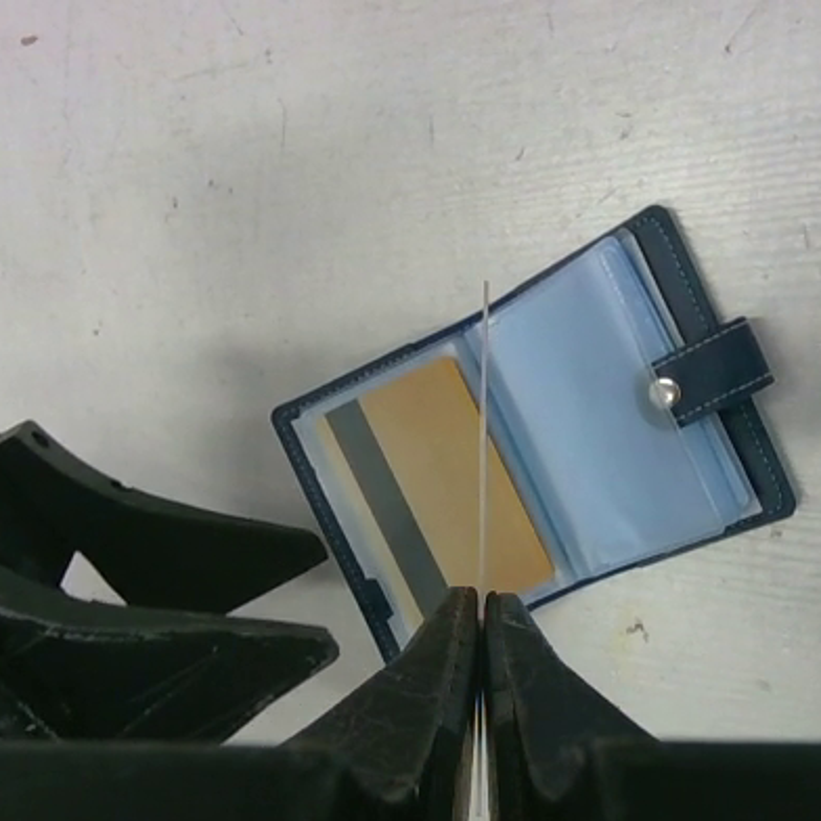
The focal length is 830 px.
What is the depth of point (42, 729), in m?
0.235
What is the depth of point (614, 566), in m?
0.278
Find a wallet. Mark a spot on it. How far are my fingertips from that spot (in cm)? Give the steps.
Where the fingertips would meet: pixel (479, 604), depth ~ 14.9 cm
Wallet: pixel (629, 449), depth ~ 25.7 cm
Ahead = object depth - fingertip depth = 25.7 - 14.9 = 10.8 cm
Right of the fingertips ~ 4.4 cm
Down from the fingertips ~ -3.4 cm
Total distance = sqrt(ahead**2 + right**2 + down**2) = sqrt(10.8**2 + 4.4**2 + (-3.4)**2) = 12.1 cm
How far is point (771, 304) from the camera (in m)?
0.243
